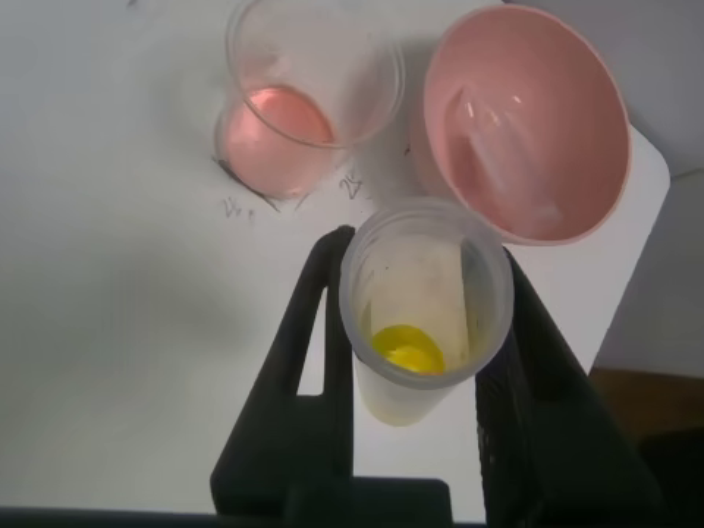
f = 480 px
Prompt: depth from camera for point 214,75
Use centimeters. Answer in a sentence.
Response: In this image, the depth of point 214,75 is roughly 30cm.

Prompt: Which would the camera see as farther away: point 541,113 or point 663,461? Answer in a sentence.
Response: Between point 541,113 and point 663,461, the one lying at greater depth is point 663,461.

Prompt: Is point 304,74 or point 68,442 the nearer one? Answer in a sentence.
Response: Of point 304,74 and point 68,442, the one in front from the camera's view is point 68,442.

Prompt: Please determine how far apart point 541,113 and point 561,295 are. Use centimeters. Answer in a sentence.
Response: Measured point to point, point 541,113 and point 561,295 are 14cm apart.

